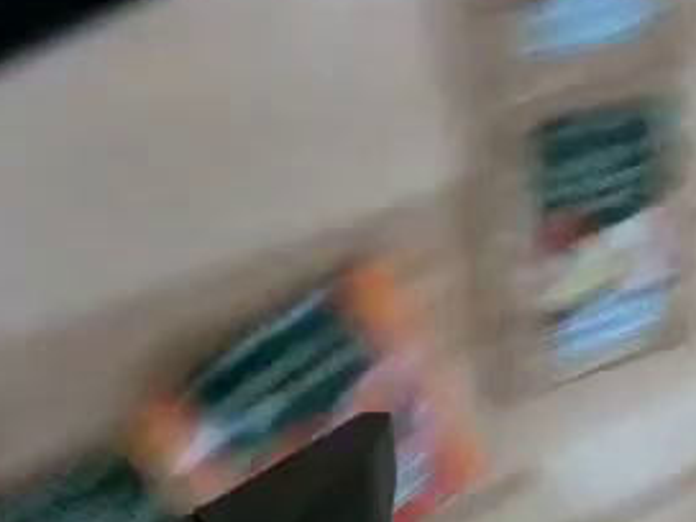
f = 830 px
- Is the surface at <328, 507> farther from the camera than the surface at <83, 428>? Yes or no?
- No.
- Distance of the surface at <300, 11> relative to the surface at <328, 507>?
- 11.8 cm.
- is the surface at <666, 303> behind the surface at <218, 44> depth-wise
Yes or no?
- Yes.
